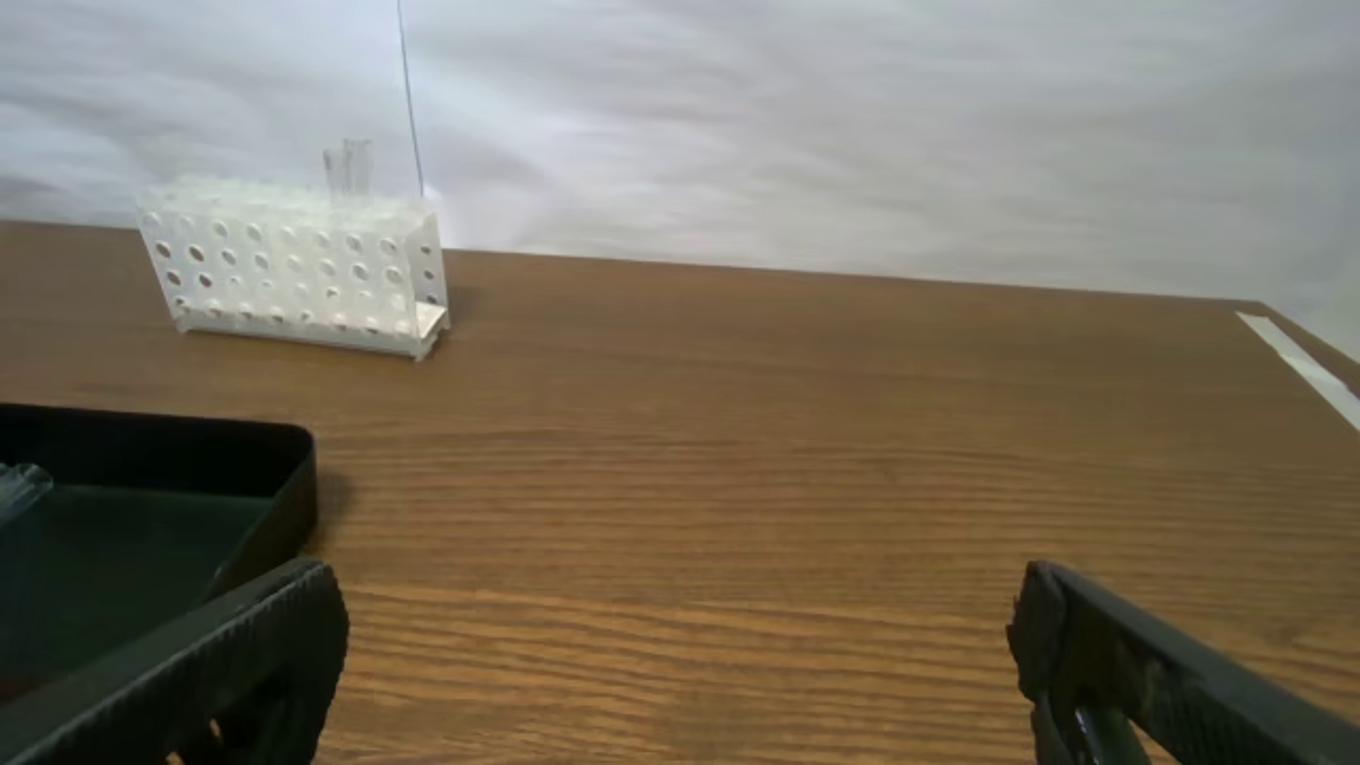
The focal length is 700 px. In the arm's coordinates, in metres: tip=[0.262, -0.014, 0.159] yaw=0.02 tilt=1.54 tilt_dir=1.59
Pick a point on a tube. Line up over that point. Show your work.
Tube: at (347, 168)
Where the gripper would land: below the picture
Gap right in the picture ~ -0.216 m
Gap up in the picture ~ 0.382 m
Picture right, in the arm's axes = (cos(yaw), sin(yaw)) = (cos(0.02), sin(0.02)) = (1.000, 0.020)
Picture up, in the arm's axes = (-sin(yaw), cos(yaw)) = (-0.020, 1.000)
Move = gap right * picture right + gap up * picture up = -0.216 * (1.000, 0.020) + 0.382 * (-0.020, 1.000) = (-0.224, 0.378) m
Goal = tip + move = (0.262, -0.014) + (-0.224, 0.378) = (0.038, 0.364) m
Length of the move = sqrt((-0.224)**2 + 0.378**2) = 0.439 m
Already lined up (within 0.02 m)? 0.439 >= 0.02, so no
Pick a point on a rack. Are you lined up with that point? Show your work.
Rack: at (296, 268)
Where the gripper would land: below the picture
Gap right in the picture ~ -0.242 m
Gap up in the picture ~ 0.345 m
Picture right, in the arm's axes = (cos(yaw), sin(yaw)) = (cos(0.02), sin(0.02)) = (1.000, 0.020)
Picture up, in the arm's axes = (-sin(yaw), cos(yaw)) = (-0.020, 1.000)
Move = gap right * picture right + gap up * picture up = -0.242 * (1.000, 0.020) + 0.345 * (-0.020, 1.000) = (-0.249, 0.340) m
Goal = tip + move = (0.262, -0.014) + (-0.249, 0.340) = (0.013, 0.326) m
Length of the move = sqrt((-0.249)**2 + 0.340**2) = 0.421 m
Lined up (within 0.02 m)? 0.421 >= 0.02, so no
